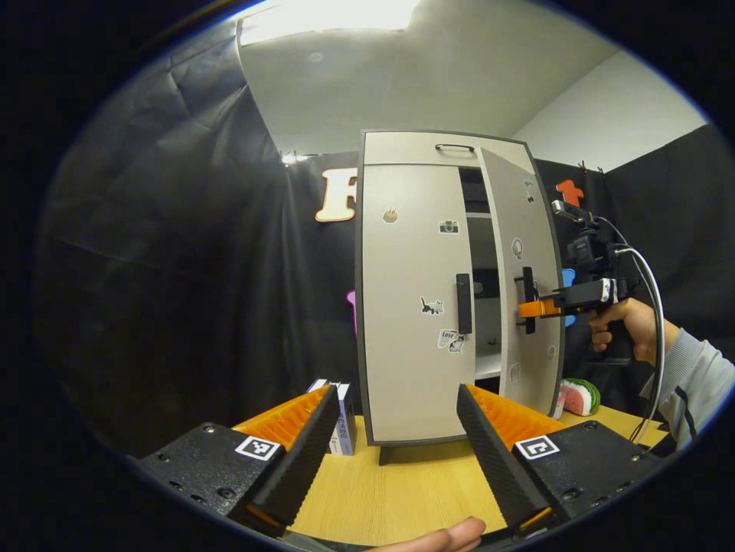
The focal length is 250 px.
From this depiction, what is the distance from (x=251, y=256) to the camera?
83.7 centimetres

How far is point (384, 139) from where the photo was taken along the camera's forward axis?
0.612 metres

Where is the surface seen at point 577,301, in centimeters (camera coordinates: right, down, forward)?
(27.2, 3.8, 23.1)

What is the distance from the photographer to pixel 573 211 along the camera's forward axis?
0.270 meters

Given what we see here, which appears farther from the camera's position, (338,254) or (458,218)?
(338,254)

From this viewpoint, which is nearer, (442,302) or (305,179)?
(442,302)

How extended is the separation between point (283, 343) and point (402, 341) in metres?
0.658

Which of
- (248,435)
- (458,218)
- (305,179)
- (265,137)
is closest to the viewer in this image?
(248,435)

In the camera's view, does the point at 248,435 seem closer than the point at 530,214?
Yes

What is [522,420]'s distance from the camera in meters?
0.082

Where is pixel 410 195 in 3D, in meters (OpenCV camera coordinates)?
(0.103, -0.229, 0.573)

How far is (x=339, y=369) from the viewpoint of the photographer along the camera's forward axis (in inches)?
38.57

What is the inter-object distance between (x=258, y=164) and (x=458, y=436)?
1.204 meters

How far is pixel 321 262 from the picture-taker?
40.57 inches

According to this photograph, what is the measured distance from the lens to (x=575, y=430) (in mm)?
51

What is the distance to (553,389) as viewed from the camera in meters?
0.456

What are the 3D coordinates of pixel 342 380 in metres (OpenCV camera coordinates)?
(-0.119, 0.511, 0.972)

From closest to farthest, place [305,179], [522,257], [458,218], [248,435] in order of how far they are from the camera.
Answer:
[248,435], [522,257], [458,218], [305,179]

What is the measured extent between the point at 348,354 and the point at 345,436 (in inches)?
18.17

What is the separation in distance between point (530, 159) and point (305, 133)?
80.80 inches

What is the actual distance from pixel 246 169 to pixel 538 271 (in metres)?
0.947

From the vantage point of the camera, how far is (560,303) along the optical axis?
26.2 centimetres

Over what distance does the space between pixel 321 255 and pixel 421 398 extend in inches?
29.59
